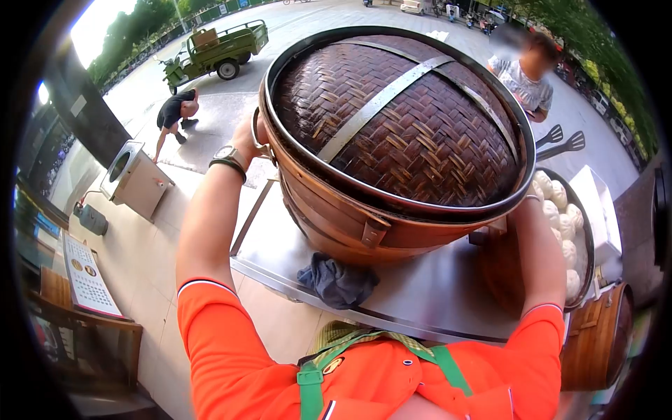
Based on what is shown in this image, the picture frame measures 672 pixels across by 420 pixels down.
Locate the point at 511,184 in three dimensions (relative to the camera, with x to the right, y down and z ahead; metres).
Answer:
(0.227, -0.044, 0.221)

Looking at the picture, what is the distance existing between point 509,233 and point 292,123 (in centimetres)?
50.0

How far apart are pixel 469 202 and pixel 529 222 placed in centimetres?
18.5

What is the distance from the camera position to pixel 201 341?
0.462 ft

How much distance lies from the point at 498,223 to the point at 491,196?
11.57 inches

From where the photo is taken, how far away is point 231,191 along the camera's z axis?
0.272 meters

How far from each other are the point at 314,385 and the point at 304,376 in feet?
0.058

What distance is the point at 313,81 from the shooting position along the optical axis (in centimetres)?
22.9

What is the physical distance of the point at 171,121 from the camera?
1821 millimetres

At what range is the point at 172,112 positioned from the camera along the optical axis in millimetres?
1734

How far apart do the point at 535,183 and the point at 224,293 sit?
2.286 feet

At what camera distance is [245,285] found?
1.273 metres

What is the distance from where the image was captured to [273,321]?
121.8 cm

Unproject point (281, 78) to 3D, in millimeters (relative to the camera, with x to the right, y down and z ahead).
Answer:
(-94, -217, 274)

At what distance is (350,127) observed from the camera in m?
0.210

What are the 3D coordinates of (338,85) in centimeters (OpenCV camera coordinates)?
(-0.5, -15.5, 21.8)

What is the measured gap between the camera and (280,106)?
250 mm
